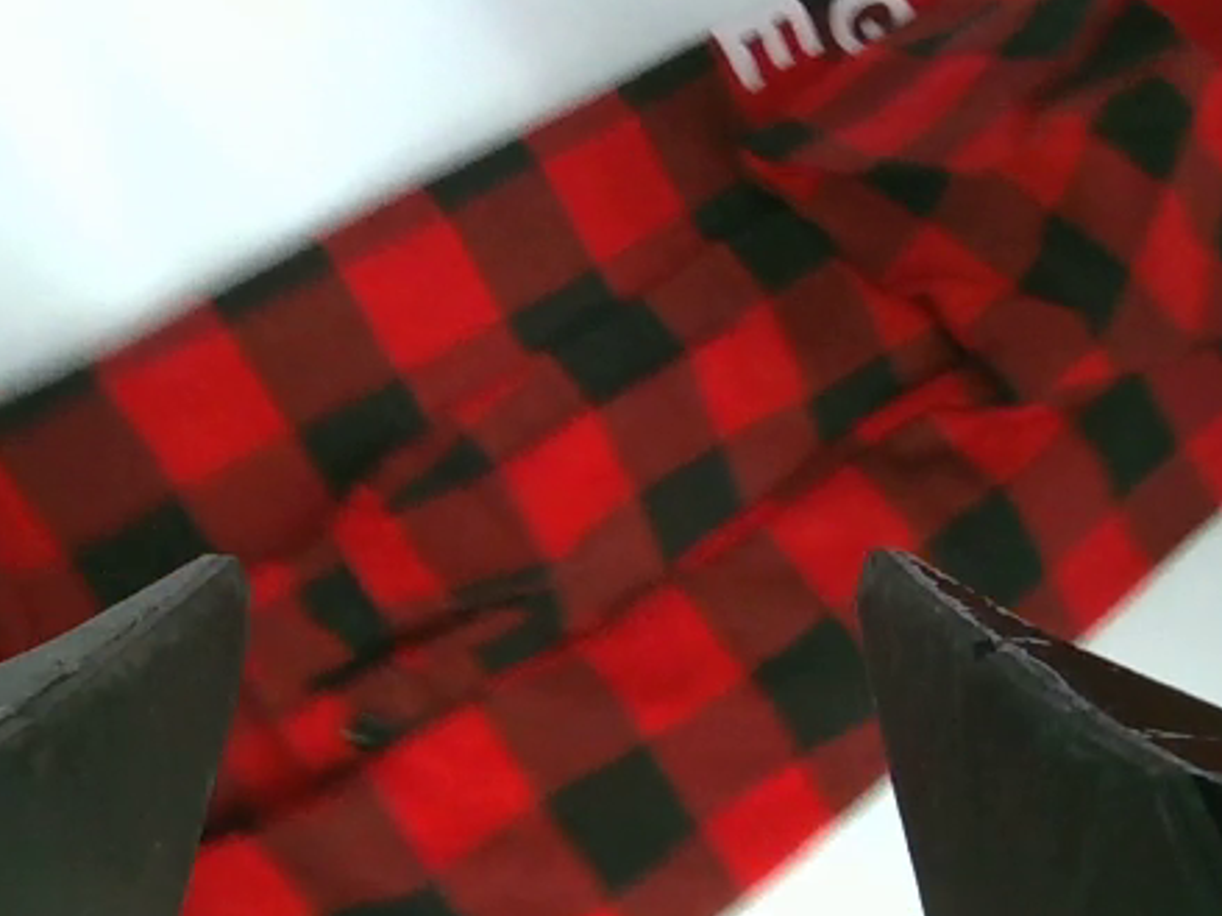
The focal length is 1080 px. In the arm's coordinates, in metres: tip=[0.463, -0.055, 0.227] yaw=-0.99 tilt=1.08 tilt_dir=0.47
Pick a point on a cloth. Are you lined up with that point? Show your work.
Cloth: at (975, 265)
Where the gripper would land if lowered vertically: (436, 604)
Offset right in the picture ≈ 0.187 m
Offset up in the picture ≈ 0.118 m
Picture right, in the arm's axes = (cos(yaw), sin(yaw)) = (cos(-0.99), sin(-0.99)) = (0.549, -0.836)
Picture up, in the arm's axes = (-sin(yaw), cos(yaw)) = (0.836, 0.549)
Move = offset right * picture right + offset up * picture up = 0.187 * (0.549, -0.836) + 0.118 * (0.836, 0.549) = (0.201, -0.092) m
Goal = tip + move = (0.463, -0.055) + (0.201, -0.092) = (0.664, -0.147) m
Length of the move = sqrt(0.201^2 + (-0.092)^2) = 0.221 m
Lined up (within 0.02 m)? 0.221 >= 0.02, so no
